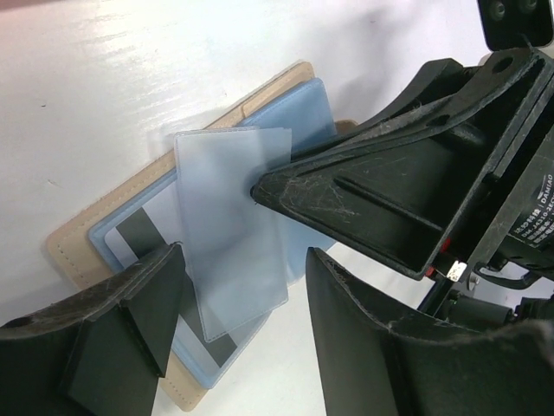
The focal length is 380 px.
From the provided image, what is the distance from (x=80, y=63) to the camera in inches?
4.93

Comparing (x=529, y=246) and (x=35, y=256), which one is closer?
(x=35, y=256)

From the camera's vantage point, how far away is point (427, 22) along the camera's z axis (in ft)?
1.064

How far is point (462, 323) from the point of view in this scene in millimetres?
394

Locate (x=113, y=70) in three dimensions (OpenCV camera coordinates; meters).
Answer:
(-0.060, -0.050, 0.134)

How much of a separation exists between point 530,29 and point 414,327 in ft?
0.584

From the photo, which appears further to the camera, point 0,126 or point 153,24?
point 153,24

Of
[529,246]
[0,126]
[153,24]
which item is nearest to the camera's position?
[0,126]

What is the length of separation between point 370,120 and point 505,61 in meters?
0.061

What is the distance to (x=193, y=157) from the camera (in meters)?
0.158

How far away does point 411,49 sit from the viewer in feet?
1.011

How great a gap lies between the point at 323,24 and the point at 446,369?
216mm

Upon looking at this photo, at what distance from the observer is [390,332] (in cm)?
6.6

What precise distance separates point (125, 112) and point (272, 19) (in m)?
0.095

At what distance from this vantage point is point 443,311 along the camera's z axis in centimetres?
40.5

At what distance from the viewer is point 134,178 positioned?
0.473 feet

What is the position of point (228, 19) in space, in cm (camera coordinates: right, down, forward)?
(-2.3, -8.5, 17.0)

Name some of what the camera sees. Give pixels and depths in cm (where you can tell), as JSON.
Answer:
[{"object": "clear sleeve page", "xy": [233, 227]}, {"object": "credit card", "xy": [135, 236], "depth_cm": 14.4}, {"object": "beige card holder", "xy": [74, 253], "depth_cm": 13.0}]
